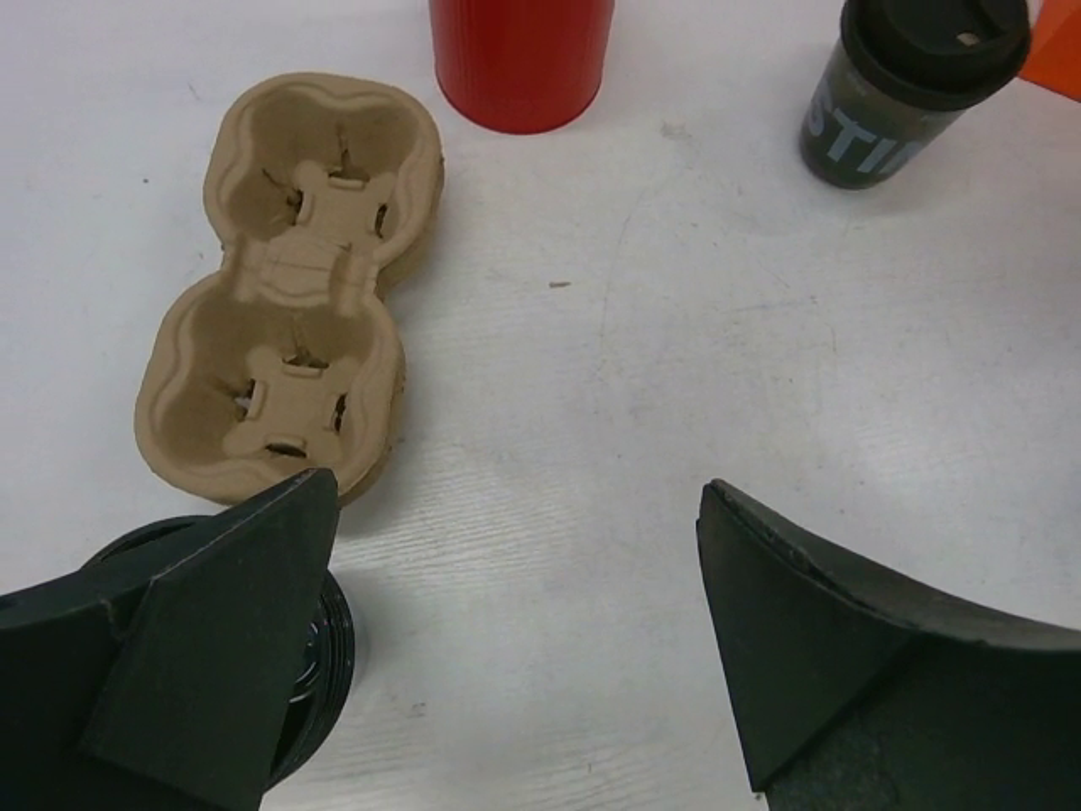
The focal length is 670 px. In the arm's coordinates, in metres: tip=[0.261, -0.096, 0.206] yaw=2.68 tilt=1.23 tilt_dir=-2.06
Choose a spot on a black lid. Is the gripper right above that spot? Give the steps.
Black lid: pixel (936, 54)
Where the gripper would land: (508, 578)
Gap right in the picture ≈ 0.191 m
Gap up in the picture ≈ 0.223 m
Picture right, in the arm's axes = (cos(yaw), sin(yaw)) = (cos(2.68), sin(2.68)) = (-0.895, 0.445)
Picture up, in the arm's axes = (-sin(yaw), cos(yaw)) = (-0.445, -0.895)
Move = gap right × picture right + gap up × picture up = 0.191 × (-0.895, 0.445) + 0.223 × (-0.445, -0.895) = (-0.270, -0.115) m
New position = tip + move = (0.261, -0.096) + (-0.270, -0.115) = (-0.009, -0.211) m
Length of the move = √((-0.270)² + (-0.115)²) = 0.293 m
Lined up (within 0.02 m)? 0.293 ≥ 0.02, so no
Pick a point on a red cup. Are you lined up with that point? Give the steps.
Red cup: pixel (519, 63)
Where the gripper would land: (508, 578)
Gap right in the picture ≈ -0.001 m
Gap up in the picture ≈ 0.262 m
Picture right, in the arm's axes = (cos(yaw), sin(yaw)) = (cos(2.68), sin(2.68)) = (-0.895, 0.445)
Picture up, in the arm's axes = (-sin(yaw), cos(yaw)) = (-0.445, -0.895)
Move = gap right × picture right + gap up × picture up = -0.001 × (-0.895, 0.445) + 0.262 × (-0.445, -0.895) = (-0.116, -0.235) m
New position = tip + move = (0.261, -0.096) + (-0.116, -0.235) = (0.145, -0.331) m
Length of the move = √((-0.116)² + (-0.235)²) = 0.262 m
Lined up (within 0.02 m)? 0.262 ≥ 0.02, so no
